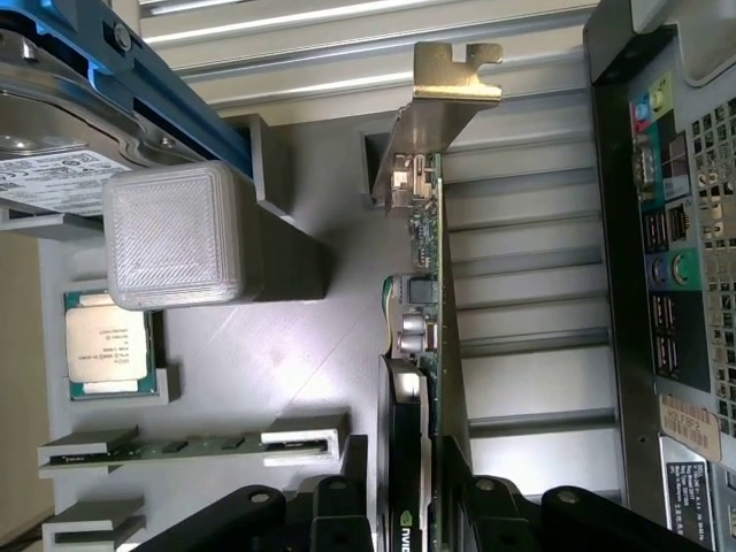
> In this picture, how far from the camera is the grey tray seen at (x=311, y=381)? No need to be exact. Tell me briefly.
The camera is 23 centimeters from the grey tray seen at (x=311, y=381).
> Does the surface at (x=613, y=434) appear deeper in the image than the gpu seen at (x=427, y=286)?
Yes
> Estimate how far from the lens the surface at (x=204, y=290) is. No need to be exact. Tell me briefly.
I'd estimate 9 centimeters.
